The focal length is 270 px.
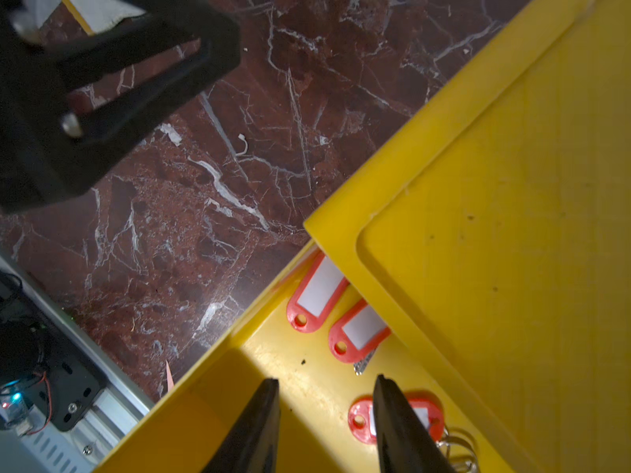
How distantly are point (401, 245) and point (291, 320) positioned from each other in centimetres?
8.7

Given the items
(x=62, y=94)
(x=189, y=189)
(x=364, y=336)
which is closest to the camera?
(x=62, y=94)

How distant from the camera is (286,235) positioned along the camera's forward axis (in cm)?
30.8

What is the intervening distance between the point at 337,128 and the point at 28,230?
1.297 ft

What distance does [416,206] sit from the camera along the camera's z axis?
8.0 cm

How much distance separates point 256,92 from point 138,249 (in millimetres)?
224

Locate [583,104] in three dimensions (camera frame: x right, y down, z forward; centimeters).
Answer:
(8.0, -3.7, 7.7)

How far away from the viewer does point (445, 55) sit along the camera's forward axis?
0.991 feet

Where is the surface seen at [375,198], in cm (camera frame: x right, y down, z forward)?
(1.8, -1.1, 7.9)

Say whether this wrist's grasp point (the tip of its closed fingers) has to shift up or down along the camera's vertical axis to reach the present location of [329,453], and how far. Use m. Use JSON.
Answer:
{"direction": "down", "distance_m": 0.063}

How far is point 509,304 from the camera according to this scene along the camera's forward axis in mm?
76

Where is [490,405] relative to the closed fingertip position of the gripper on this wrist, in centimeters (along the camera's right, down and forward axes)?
(4.7, -0.5, -2.0)

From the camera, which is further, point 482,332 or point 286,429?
point 286,429

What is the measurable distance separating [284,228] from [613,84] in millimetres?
266

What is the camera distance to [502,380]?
0.075 meters

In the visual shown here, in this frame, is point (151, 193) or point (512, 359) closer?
point (512, 359)

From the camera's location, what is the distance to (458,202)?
0.079m

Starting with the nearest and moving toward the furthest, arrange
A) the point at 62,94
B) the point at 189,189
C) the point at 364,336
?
the point at 62,94 → the point at 364,336 → the point at 189,189

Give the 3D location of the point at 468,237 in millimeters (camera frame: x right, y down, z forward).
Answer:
(46, 0, 78)

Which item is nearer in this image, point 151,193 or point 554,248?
point 554,248

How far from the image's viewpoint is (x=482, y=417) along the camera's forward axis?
0.075 metres

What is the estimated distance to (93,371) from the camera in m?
0.315

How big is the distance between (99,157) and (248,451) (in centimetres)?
8.9

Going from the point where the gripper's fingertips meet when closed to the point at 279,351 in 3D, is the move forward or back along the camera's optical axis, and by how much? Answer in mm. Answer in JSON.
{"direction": "forward", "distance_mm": 57}

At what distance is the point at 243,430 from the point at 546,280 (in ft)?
0.309

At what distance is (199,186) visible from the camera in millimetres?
322

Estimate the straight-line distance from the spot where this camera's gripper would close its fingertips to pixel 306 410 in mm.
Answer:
68
